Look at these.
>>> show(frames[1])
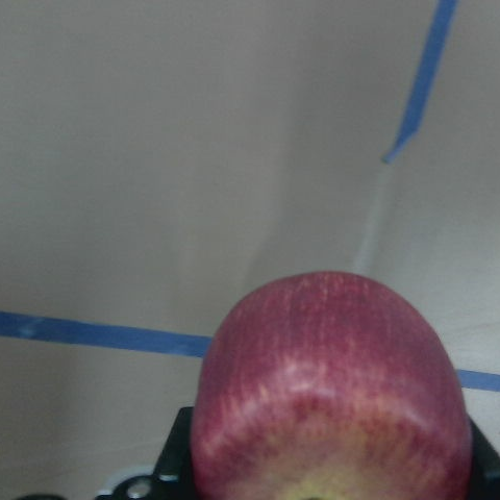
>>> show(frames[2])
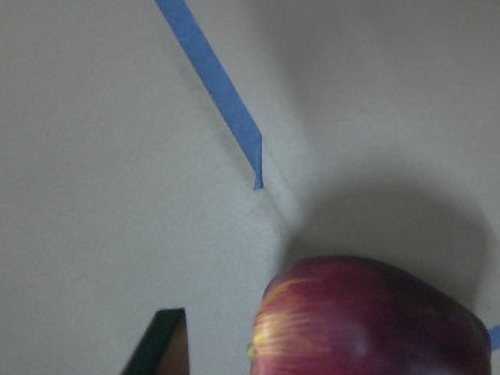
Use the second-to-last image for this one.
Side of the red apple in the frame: right.
